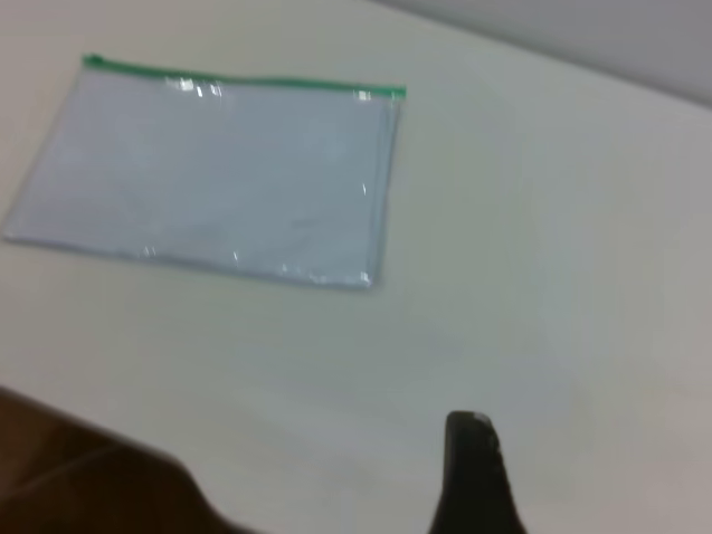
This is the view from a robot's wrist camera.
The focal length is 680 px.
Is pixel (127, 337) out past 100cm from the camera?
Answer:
No
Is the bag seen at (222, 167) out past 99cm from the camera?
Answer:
No
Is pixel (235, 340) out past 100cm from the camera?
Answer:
No
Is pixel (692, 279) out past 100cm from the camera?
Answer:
No
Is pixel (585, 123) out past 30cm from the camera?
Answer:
Yes
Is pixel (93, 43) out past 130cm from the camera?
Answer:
No
